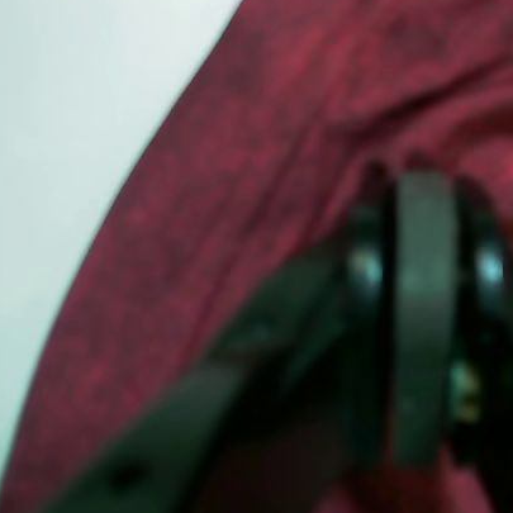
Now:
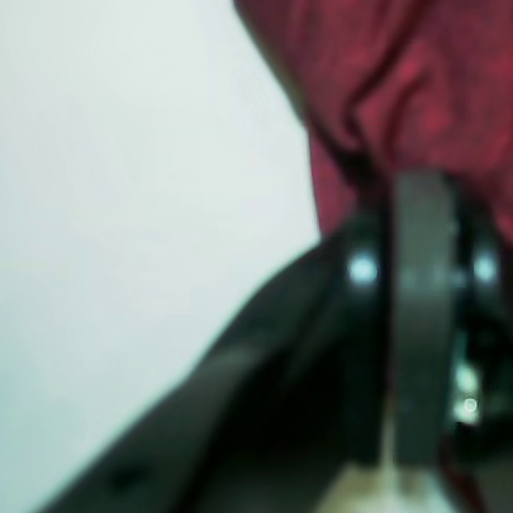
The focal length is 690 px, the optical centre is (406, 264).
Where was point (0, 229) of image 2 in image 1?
out of view
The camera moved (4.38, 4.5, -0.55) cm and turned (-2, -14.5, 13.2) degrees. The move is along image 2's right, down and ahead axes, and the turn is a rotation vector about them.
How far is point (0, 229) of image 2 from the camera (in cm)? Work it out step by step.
Same point in image 1: out of view, so can't triangulate
Depth by eye: about 13.3 cm
